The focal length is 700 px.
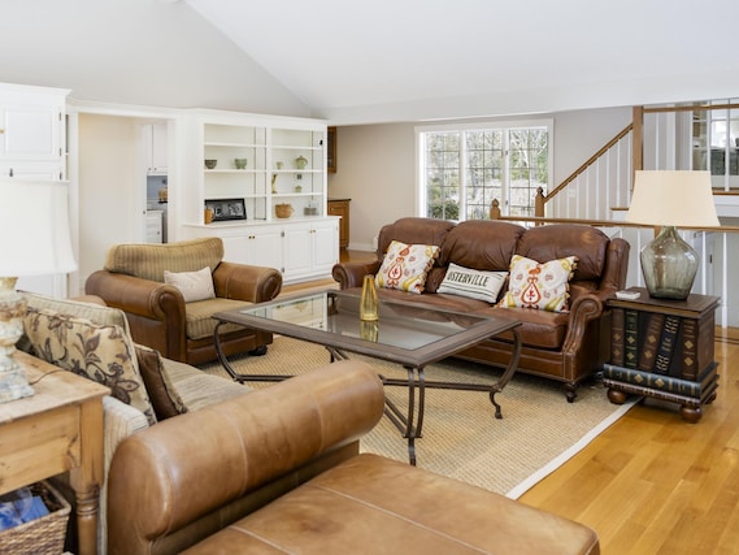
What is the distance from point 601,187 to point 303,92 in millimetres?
3912

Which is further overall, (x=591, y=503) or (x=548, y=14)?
(x=548, y=14)

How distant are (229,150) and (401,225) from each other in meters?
3.25

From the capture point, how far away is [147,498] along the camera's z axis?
1697 millimetres

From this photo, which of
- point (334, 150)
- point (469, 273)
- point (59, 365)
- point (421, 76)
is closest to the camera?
point (59, 365)

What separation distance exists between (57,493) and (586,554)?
1.41 meters

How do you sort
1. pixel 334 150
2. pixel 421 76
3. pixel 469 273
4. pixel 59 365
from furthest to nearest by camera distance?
pixel 334 150 → pixel 421 76 → pixel 469 273 → pixel 59 365

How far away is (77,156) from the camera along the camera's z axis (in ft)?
21.5

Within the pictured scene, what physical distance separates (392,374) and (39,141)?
3596mm

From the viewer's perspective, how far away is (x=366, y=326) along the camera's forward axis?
12.8 feet

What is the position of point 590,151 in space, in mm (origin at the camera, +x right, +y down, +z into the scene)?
(2868, -1636, 9077)

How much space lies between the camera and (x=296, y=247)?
8616 millimetres

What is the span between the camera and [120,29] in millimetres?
6905

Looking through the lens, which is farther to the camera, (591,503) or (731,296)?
(731,296)

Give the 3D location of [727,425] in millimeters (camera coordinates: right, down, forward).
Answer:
(1958, 809, 3825)

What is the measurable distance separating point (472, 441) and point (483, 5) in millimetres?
4058

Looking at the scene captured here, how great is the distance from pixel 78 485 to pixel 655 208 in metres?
3.20

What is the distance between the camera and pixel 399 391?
438cm

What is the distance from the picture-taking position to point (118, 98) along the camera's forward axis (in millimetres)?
7091

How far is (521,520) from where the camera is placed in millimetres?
1820

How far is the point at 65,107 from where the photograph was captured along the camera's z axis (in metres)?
6.20

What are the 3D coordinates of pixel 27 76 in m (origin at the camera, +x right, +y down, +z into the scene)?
(-3.10, -1.83, 6.30)
